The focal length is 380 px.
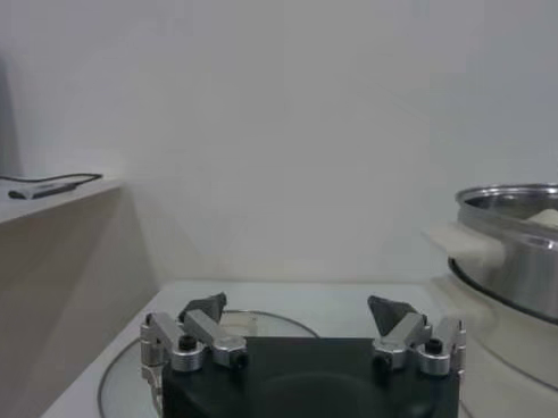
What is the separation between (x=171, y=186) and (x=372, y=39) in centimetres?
45.1

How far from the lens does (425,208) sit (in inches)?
26.99

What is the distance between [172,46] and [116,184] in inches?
10.56

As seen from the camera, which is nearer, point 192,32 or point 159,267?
point 192,32

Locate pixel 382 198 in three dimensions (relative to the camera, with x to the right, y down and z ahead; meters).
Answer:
(0.192, -0.020, 0.689)

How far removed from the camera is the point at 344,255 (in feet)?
2.345

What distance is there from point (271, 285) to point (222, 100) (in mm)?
353

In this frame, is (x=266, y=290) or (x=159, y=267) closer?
(x=266, y=290)

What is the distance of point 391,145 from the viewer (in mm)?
670

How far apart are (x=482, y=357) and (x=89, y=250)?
71.0 centimetres

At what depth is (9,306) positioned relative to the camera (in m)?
0.794

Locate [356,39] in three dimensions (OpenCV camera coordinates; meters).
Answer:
(0.134, -0.293, 0.642)

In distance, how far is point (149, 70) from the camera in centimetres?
68.0

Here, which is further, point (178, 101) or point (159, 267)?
point (159, 267)

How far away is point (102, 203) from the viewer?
73.5cm

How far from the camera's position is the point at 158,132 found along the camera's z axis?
701 millimetres

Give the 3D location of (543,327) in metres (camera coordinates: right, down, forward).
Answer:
(0.199, 0.089, 0.274)

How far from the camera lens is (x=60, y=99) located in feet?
2.309

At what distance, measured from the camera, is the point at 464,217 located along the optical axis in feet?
1.180

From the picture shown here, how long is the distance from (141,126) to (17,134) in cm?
24.8

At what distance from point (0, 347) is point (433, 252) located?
0.932 m
